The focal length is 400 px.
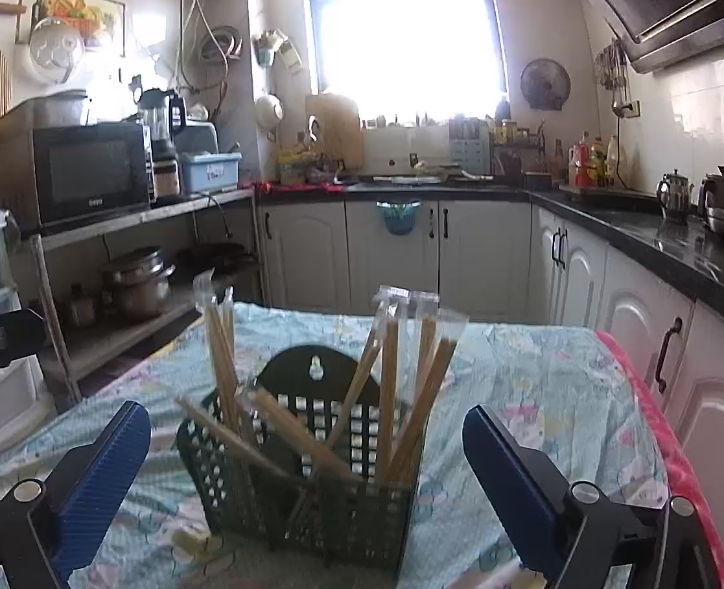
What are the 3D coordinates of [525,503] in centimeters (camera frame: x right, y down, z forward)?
(3.8, 4.5, 7.5)

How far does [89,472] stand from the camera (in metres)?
0.066

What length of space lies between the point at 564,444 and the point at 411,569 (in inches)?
8.87

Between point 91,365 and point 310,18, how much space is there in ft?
7.269

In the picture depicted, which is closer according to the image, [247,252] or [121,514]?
[121,514]

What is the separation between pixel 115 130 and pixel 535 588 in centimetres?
127.2

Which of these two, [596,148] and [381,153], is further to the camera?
[381,153]

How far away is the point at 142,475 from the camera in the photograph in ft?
1.142

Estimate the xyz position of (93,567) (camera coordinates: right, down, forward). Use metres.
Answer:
(-0.219, 0.237, 0.220)

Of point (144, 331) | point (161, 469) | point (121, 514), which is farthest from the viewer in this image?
point (144, 331)

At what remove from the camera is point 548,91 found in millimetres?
1803

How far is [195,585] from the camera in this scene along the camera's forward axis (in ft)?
0.755

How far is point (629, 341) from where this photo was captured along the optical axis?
0.663 meters

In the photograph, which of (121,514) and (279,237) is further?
(279,237)

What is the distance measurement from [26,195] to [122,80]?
91.4 centimetres

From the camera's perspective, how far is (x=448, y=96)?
80.31 inches

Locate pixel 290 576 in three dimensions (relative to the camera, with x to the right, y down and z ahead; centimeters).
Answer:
(-4.8, 22.0, 25.0)

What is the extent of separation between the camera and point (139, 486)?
32.9 cm

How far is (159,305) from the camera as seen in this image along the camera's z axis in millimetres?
1179

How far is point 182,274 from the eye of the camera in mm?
1609

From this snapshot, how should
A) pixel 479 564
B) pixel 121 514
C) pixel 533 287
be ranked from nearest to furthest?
1. pixel 479 564
2. pixel 121 514
3. pixel 533 287

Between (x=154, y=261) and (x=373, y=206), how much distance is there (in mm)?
937

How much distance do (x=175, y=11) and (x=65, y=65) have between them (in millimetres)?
885
